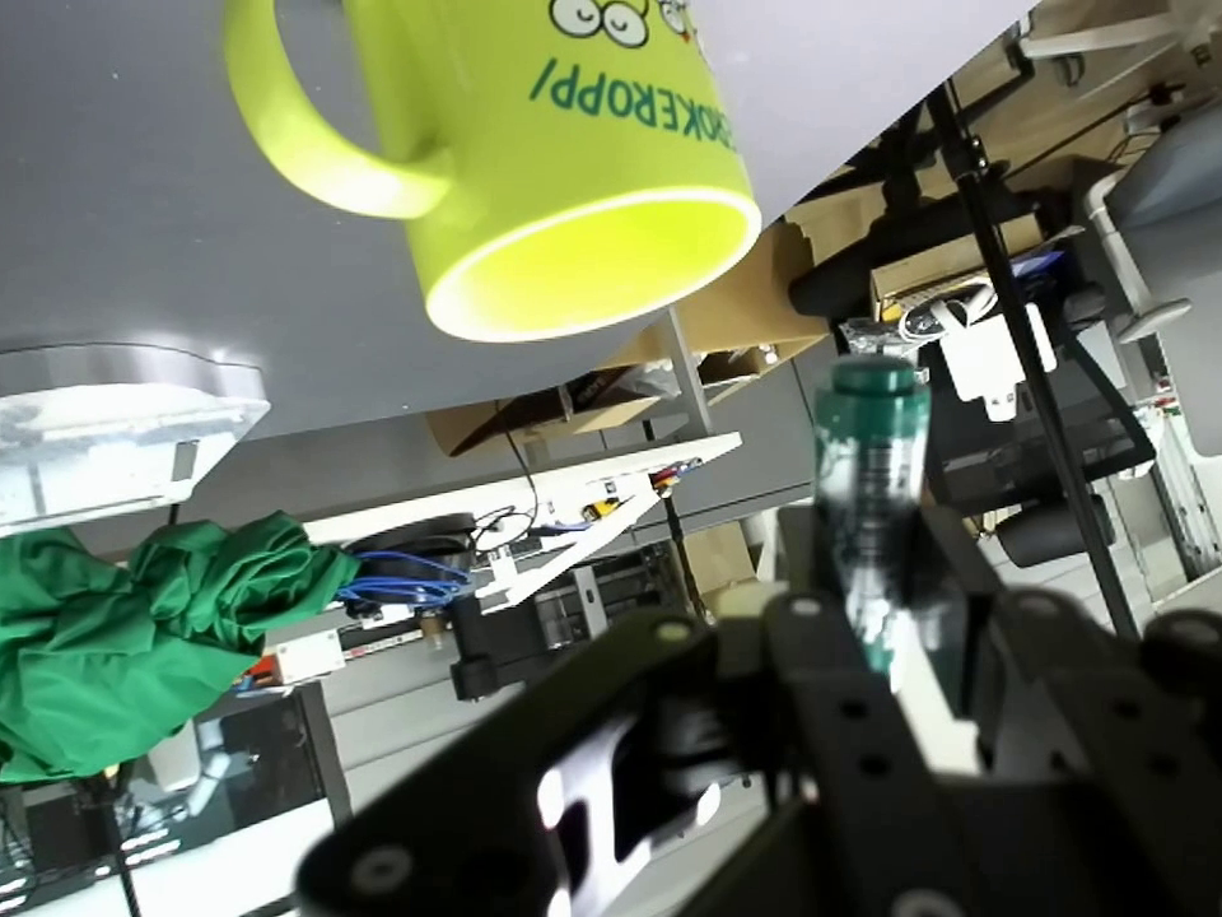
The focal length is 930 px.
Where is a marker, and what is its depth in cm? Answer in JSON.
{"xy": [870, 464], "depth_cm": 15.4}
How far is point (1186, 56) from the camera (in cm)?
217.6
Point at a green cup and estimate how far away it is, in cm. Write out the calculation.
Position in the image: (545, 167)
Opposite edges: (278, 171), (747, 171)
Apparent span = 747 − 278 = 469 px
Real span ≈ 10.0 cm
Distance = focal length × real span / apparent span = 930 × 10.0 / 469 = 19.8 cm
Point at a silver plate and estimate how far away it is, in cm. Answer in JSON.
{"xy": [75, 438], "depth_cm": 45.9}
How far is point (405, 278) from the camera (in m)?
0.440
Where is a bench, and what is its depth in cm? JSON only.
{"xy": [113, 256], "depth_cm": 34.4}
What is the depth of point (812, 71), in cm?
36.6
